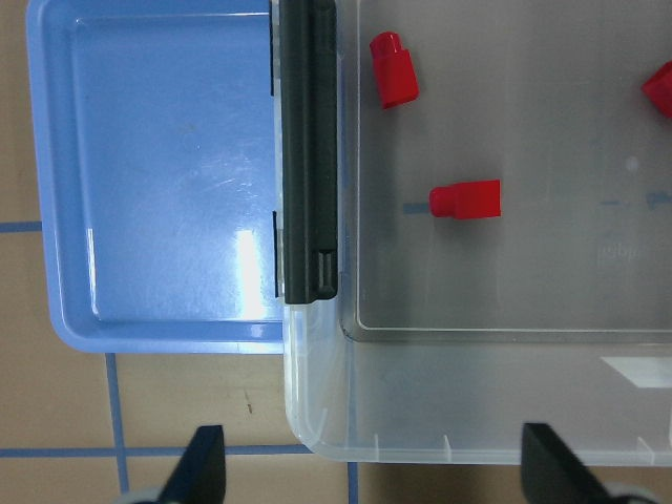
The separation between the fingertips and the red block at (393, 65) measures 12.8 inches.
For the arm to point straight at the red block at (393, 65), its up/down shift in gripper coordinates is 7.4 inches up.
